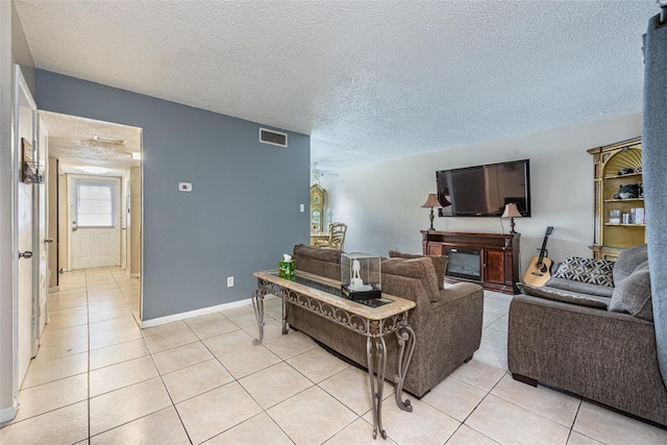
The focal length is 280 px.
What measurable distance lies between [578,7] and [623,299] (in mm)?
1741

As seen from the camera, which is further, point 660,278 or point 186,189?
point 186,189

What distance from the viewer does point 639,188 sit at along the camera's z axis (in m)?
3.25

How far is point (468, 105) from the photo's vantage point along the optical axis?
125 inches

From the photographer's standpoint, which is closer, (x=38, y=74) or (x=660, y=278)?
(x=660, y=278)

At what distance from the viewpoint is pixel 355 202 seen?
6.97 m

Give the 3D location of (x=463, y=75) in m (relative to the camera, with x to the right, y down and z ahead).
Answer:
(1.14, -1.30, 2.50)

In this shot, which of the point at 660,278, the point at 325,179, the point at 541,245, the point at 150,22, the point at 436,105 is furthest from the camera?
the point at 325,179

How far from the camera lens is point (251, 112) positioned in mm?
3389

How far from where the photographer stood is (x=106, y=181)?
630cm

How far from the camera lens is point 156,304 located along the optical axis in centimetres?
303

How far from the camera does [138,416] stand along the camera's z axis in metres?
1.66

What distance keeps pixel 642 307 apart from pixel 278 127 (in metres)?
3.88

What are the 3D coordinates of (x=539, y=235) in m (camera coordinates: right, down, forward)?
(3.05, 0.19, 4.20)

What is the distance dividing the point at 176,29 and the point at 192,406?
95.8 inches

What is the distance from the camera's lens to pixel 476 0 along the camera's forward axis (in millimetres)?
1633

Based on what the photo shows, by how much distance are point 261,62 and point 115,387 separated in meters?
2.61

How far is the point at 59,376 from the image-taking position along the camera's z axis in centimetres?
206

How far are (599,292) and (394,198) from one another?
3.81 m

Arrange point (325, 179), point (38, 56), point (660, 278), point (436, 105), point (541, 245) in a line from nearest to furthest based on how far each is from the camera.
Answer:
point (660, 278) < point (38, 56) < point (436, 105) < point (541, 245) < point (325, 179)

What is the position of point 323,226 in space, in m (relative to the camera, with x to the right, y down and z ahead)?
(-0.27, 0.11, 7.82)

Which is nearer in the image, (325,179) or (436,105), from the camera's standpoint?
(436,105)

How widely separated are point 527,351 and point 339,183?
19.5ft
